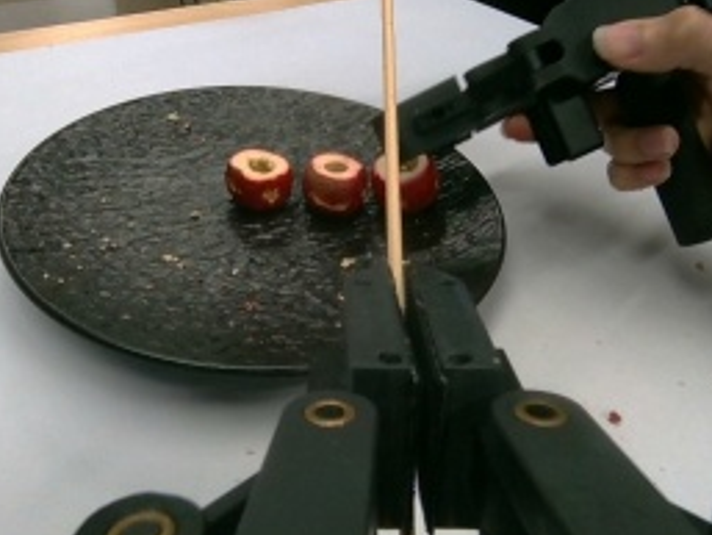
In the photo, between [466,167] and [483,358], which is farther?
[466,167]

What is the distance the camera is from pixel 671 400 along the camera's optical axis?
0.23m

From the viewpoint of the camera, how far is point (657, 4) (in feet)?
0.74

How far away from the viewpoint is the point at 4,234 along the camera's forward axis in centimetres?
21.3

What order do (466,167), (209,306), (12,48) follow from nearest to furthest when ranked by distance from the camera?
(209,306)
(466,167)
(12,48)

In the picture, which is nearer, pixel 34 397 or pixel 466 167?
pixel 34 397

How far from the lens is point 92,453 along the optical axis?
0.584ft

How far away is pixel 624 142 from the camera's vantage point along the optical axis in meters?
0.25

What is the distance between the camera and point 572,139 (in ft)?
0.79

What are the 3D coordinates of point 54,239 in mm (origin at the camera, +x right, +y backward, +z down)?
(-114, -223, -10)

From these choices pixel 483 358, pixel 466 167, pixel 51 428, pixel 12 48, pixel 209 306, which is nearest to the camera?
pixel 483 358

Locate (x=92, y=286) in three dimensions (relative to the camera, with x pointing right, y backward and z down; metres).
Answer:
(-0.093, -0.208, 0.007)

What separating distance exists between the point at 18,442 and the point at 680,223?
0.26 meters

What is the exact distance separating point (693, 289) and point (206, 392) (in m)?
0.22

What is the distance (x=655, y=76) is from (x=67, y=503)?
0.839 ft

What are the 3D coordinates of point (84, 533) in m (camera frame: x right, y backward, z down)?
(-0.026, -0.056, 0.025)

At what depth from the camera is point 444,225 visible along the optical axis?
10.56 inches

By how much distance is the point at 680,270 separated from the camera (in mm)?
291

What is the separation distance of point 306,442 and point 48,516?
135mm

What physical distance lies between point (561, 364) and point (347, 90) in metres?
0.24

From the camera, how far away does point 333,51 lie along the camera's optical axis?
1.495 ft

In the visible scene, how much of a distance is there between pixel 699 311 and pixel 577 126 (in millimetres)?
103

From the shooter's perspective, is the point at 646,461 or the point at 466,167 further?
the point at 466,167
